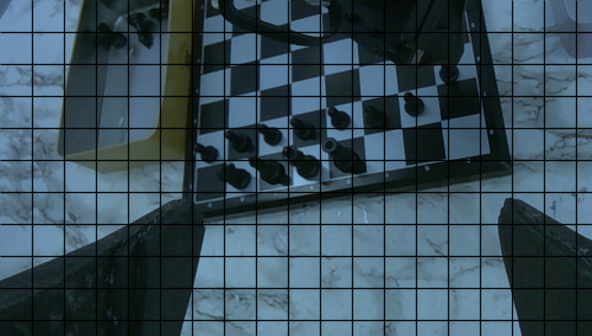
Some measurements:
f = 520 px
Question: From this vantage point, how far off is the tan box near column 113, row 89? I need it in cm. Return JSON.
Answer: {"result_cm": 57.5}

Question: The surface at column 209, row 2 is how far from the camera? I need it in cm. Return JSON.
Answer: {"result_cm": 53.7}

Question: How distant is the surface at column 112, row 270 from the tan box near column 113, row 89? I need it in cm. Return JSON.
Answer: {"result_cm": 50.7}

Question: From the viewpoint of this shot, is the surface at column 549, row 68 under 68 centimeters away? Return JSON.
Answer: {"result": true}

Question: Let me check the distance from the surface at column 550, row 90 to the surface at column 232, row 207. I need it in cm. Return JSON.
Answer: {"result_cm": 27.6}

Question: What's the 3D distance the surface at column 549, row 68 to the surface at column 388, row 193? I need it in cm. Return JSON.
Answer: {"result_cm": 16.0}

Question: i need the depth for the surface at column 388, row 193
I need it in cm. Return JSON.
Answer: {"result_cm": 40.7}

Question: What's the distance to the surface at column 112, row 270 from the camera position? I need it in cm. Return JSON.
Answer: {"result_cm": 10.5}

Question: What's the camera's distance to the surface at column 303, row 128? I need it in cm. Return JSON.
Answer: {"result_cm": 43.5}

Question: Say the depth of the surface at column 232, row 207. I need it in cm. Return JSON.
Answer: {"result_cm": 45.0}

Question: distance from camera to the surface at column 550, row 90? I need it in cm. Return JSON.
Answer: {"result_cm": 37.7}

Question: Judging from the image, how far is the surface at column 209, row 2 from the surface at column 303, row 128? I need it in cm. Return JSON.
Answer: {"result_cm": 19.4}

